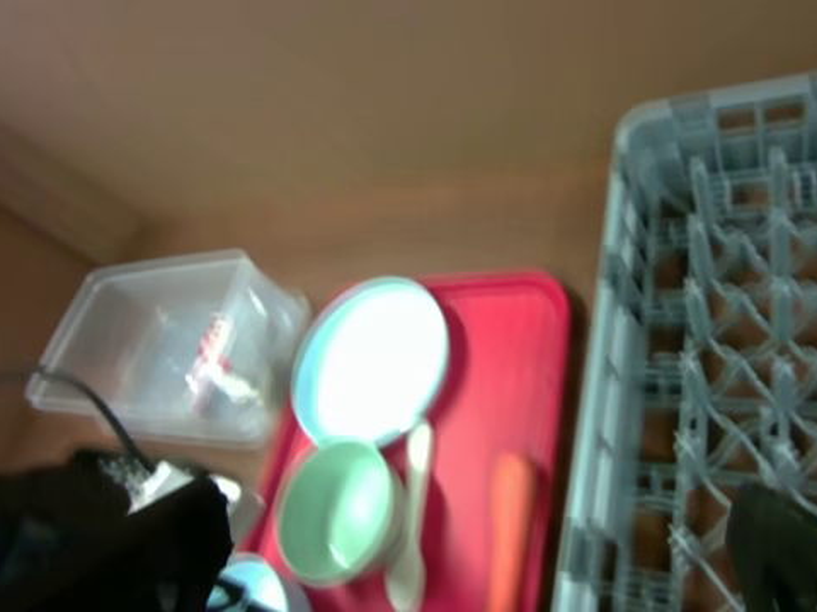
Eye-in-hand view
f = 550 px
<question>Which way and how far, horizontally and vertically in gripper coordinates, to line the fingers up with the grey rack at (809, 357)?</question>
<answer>Shift 0.229 meters right and 0.120 meters down.</answer>
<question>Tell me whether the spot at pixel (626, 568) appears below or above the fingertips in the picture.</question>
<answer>The spot at pixel (626, 568) appears below the fingertips in the picture.</answer>
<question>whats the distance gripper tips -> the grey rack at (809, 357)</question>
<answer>It measures 0.366 meters.</answer>
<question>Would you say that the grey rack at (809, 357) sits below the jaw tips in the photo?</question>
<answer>No.</answer>
